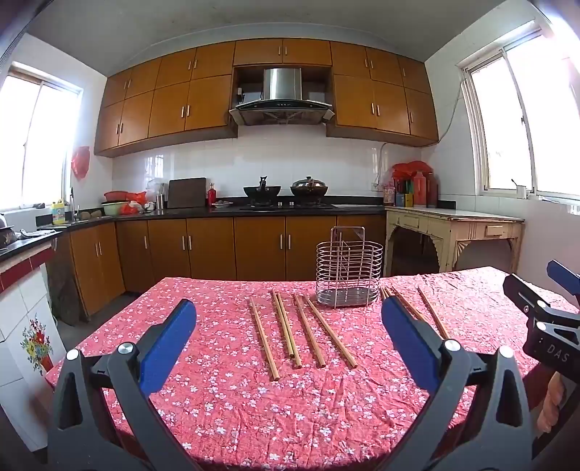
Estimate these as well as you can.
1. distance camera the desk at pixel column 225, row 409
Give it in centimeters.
approximately 19.3 centimeters
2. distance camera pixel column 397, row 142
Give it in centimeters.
approximately 203.2 centimeters
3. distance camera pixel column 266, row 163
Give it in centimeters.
approximately 207.3 centimeters
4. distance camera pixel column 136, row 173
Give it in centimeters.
approximately 201.4 centimeters
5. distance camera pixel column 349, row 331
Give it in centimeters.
approximately 36.8 centimeters
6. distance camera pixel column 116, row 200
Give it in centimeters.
approximately 177.5 centimeters
